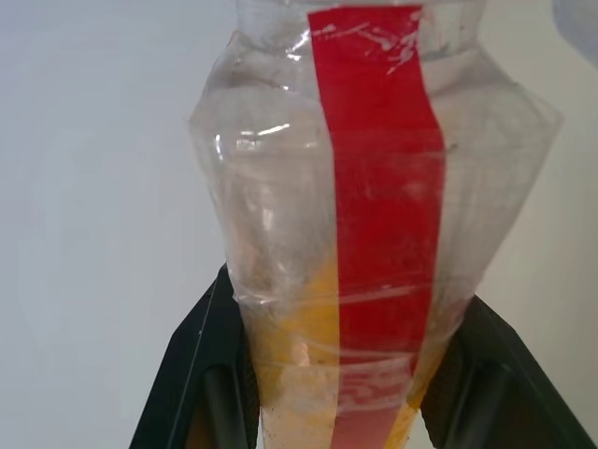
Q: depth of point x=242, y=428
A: About 2.7 in.
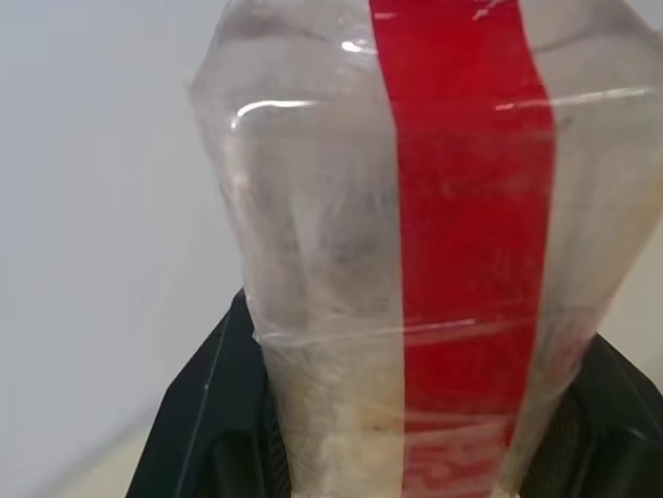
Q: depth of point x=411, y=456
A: About 2.6 in.
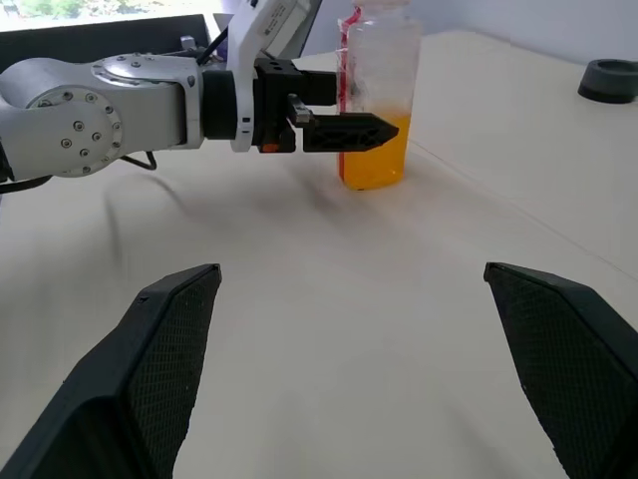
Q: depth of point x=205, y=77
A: About 10.6 in.
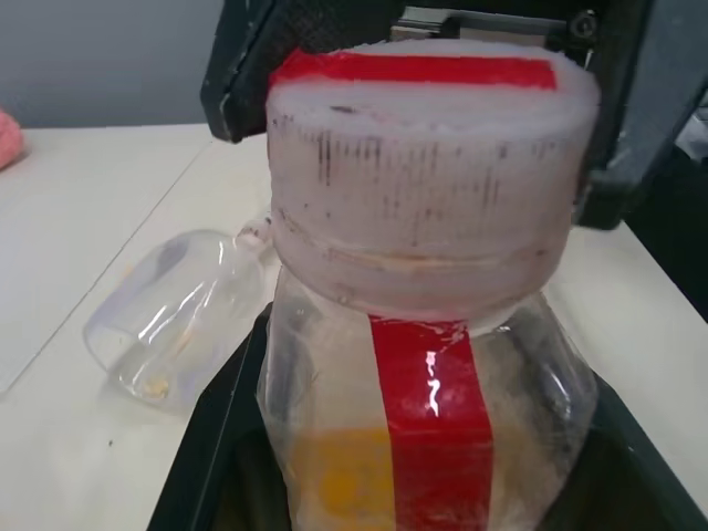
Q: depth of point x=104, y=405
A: About 9.1 in.
